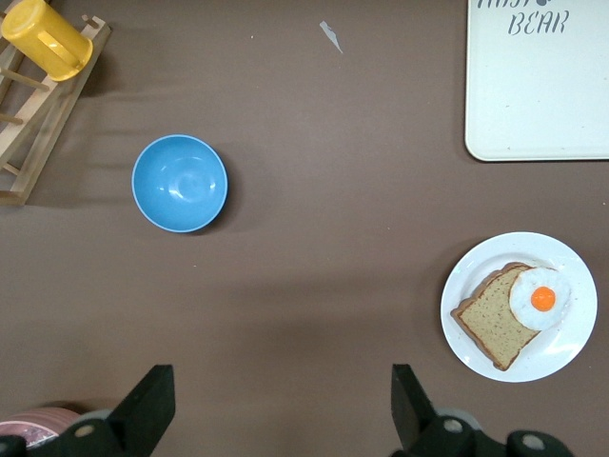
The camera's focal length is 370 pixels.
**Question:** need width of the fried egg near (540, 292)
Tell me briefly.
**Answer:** Close to 8.5 cm.

